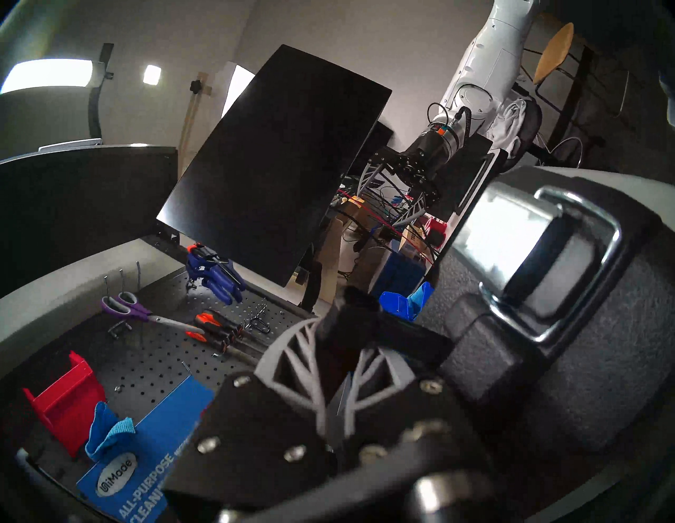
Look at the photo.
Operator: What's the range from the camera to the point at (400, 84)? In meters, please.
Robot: 1.985 meters
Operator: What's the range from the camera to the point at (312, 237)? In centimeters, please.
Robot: 60.0 centimeters
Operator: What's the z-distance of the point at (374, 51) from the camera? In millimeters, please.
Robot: 1952 millimeters
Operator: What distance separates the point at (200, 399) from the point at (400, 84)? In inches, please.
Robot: 97.4 inches
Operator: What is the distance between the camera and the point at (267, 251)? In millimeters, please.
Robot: 584 millimeters
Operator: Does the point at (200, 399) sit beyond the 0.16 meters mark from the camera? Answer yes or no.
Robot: yes
